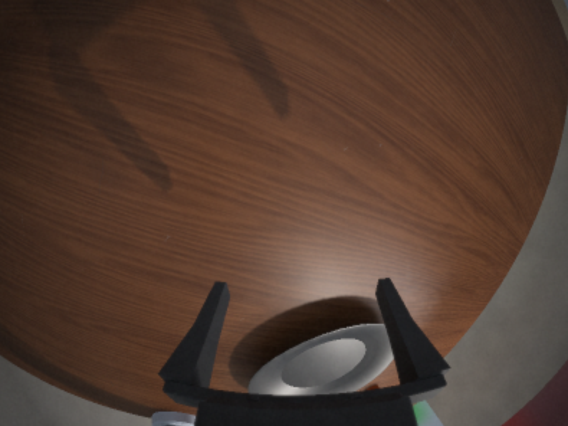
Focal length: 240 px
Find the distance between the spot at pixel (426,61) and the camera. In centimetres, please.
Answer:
It's about 14.4 centimetres away.
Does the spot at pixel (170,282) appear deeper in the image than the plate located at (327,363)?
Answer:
no
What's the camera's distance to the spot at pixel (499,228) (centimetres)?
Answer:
The spot at pixel (499,228) sits about 26.0 centimetres away.
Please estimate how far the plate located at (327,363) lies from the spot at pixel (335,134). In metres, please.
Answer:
That's roughly 0.262 metres.
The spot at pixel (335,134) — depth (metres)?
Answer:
Its depth is about 0.155 metres.
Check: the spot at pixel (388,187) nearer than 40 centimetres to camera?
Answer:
yes
